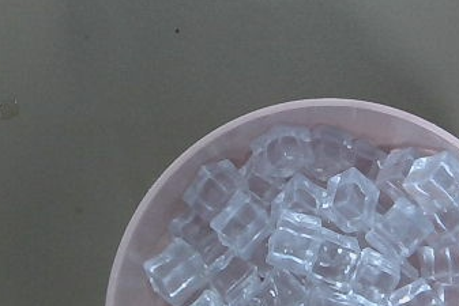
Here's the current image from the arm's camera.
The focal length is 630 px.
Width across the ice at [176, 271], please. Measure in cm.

2.7 cm

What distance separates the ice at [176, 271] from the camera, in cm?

31.3 cm

